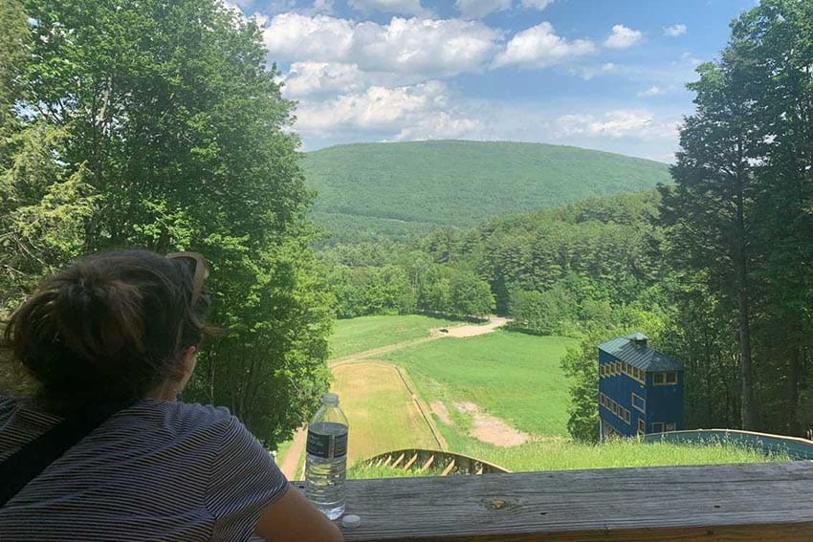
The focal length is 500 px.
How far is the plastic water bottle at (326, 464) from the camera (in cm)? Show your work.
Opposite edges: (332, 392), (326, 517)
Physical size ≈ 16.4 cm
Size in the image = √((332 − 326)² + (517 − 392)²) = 125 px
Distance = focal length × physical size ÷ size in the image = 500 × 16.4 ÷ 125 = 65.6 cm
